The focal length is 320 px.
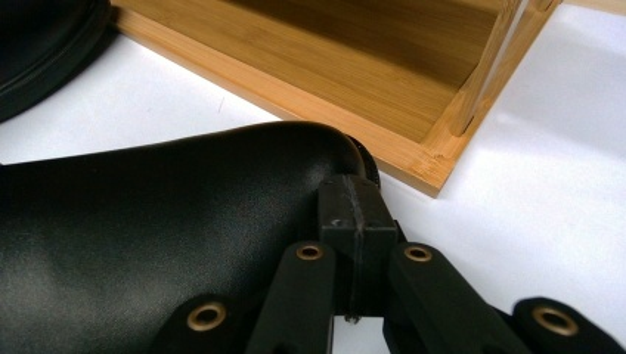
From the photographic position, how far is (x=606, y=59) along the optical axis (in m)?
0.20

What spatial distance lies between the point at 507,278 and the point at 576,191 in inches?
2.36

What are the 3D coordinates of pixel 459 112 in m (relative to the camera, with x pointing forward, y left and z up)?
(0.162, -0.075, 0.032)

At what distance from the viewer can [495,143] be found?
0.17m

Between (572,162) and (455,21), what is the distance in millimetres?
130

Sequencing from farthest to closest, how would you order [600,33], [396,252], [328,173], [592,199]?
[600,33]
[592,199]
[328,173]
[396,252]

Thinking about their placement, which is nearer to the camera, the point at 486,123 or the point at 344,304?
the point at 344,304

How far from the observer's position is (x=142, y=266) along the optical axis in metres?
0.09

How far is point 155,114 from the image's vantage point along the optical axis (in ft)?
0.69

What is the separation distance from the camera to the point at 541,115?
18.0 cm

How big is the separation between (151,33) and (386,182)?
0.703 ft

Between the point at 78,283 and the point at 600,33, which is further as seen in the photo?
the point at 600,33

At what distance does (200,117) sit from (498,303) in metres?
0.19

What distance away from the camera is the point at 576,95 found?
18.4cm

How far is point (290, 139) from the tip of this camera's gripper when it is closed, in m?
0.03

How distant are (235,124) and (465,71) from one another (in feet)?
0.49

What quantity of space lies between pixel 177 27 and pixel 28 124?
5.01 inches

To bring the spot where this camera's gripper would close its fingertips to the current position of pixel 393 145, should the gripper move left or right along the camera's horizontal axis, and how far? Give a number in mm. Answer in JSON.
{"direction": "right", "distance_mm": 34}

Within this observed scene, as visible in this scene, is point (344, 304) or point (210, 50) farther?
point (210, 50)

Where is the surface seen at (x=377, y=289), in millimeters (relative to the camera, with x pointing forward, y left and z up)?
(78, -16, -27)

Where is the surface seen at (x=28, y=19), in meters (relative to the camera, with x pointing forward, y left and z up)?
(0.208, 0.185, 0.102)

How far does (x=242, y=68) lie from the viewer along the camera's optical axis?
21.5cm

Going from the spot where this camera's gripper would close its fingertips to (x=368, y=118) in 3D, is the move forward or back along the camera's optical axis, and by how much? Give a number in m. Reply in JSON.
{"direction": "forward", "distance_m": 0.075}

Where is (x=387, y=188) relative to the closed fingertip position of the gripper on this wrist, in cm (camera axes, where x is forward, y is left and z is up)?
(5.4, -3.0, 0.1)

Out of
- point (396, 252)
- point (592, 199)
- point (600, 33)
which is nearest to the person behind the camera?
point (396, 252)

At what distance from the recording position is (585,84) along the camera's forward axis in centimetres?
18.7

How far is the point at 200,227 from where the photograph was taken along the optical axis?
0.09m
